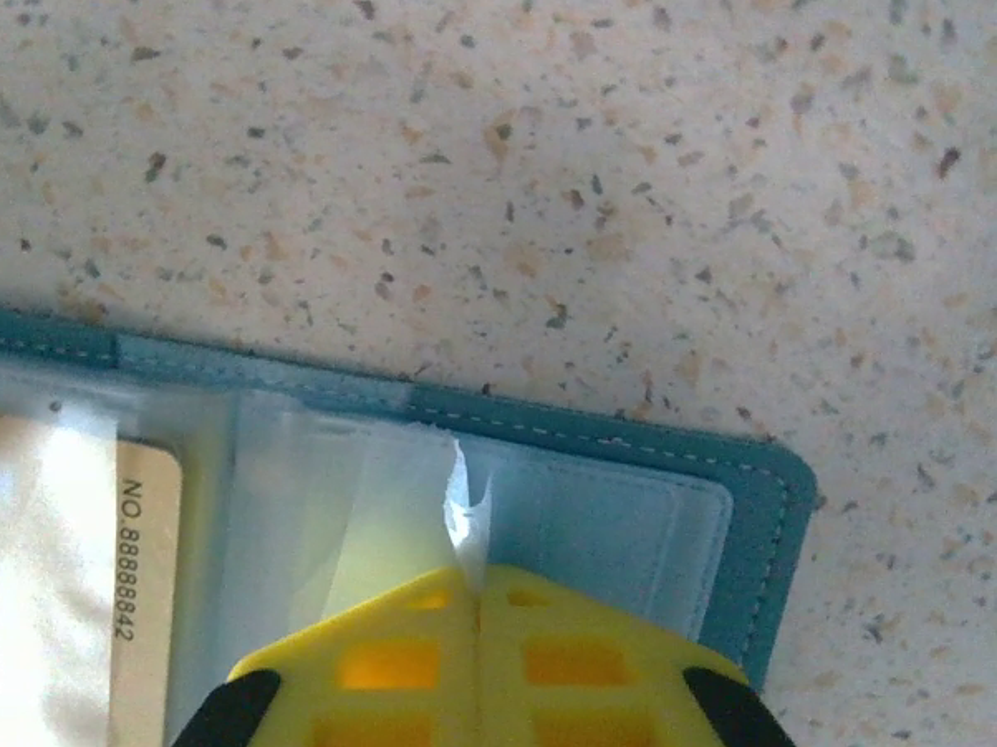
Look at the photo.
the card holder at <678, 525> L-R distance from jaws:
1 inch to the right
